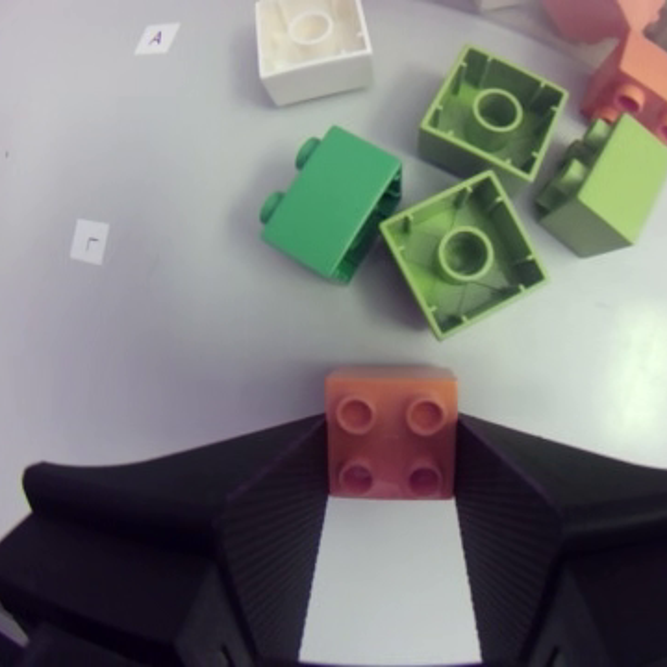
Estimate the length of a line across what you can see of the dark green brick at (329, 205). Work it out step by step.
Actual span ≈ 3.1 cm
Edge pixels: (295, 259), (370, 142)
Apparent span = √((370 − 295)² + (259 − 142)²) = 139 px
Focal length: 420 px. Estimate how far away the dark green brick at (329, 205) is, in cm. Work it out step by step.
Depth = focal length × actual span / apparent span = 420 × 3.1 / 139 = 9.4 cm
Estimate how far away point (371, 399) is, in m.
0.09
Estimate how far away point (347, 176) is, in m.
0.09
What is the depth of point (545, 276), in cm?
9.8
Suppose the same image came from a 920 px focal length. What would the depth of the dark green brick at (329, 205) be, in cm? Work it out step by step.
Depth = focal length × actual span / apparent span = 920 × 3.1 / 139 = 20.5 cm
